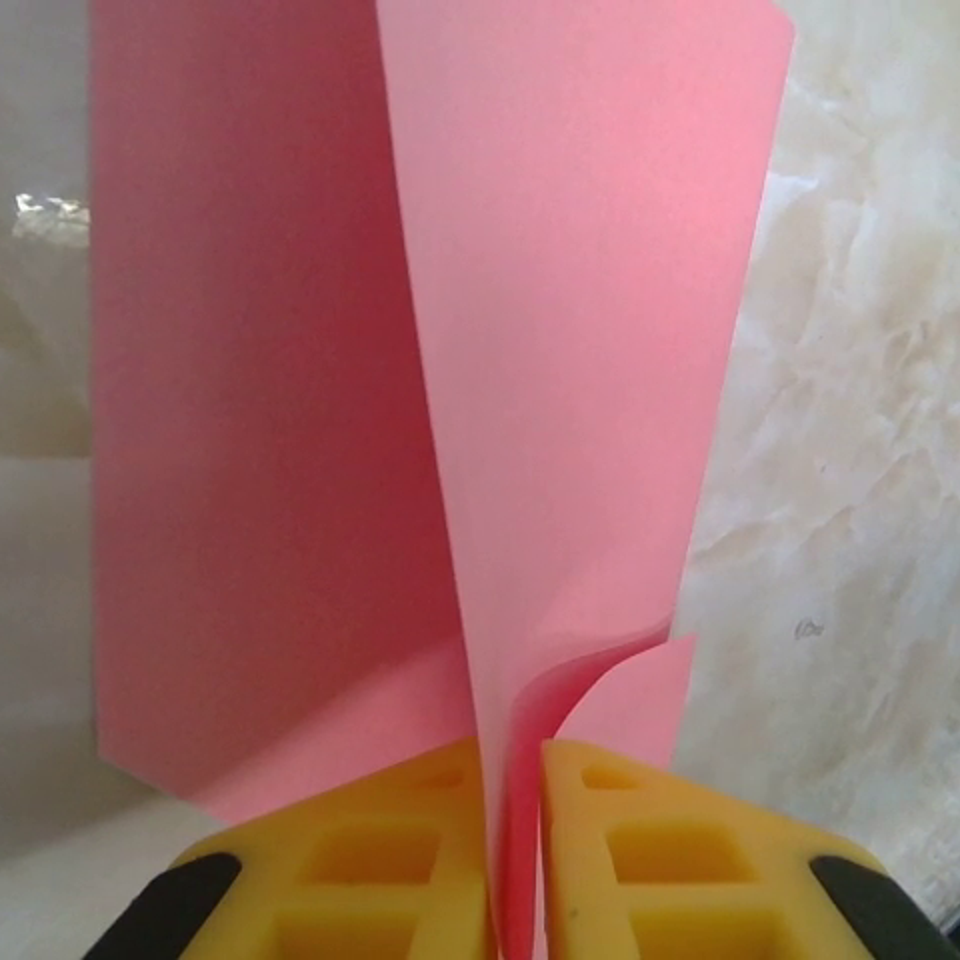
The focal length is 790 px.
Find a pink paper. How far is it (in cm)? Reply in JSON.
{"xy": [281, 659], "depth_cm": 9.4}
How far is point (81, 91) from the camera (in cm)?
6.7
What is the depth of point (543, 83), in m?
0.092
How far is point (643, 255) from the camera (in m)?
0.112
